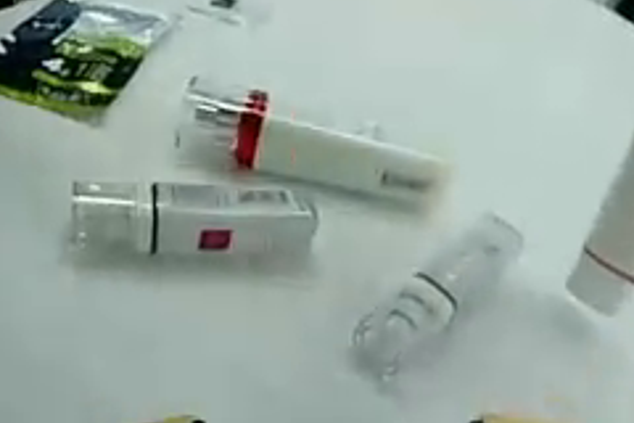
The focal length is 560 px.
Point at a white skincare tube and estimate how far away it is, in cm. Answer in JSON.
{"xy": [236, 125], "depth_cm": 31.7}
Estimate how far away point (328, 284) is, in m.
0.282
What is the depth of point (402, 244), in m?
0.320
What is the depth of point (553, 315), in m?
0.308
